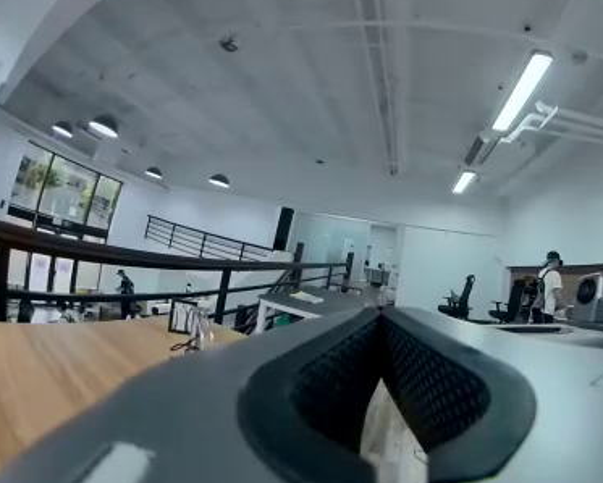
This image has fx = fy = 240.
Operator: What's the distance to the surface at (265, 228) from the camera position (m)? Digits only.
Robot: 6.723
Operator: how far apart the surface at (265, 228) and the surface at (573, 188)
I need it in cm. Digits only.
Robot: 668.3
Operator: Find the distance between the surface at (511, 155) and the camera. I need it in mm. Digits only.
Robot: 2212
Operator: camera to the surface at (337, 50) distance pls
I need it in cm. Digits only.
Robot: 241.6
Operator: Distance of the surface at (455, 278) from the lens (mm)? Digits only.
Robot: 4916
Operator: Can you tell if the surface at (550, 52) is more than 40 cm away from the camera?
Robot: yes
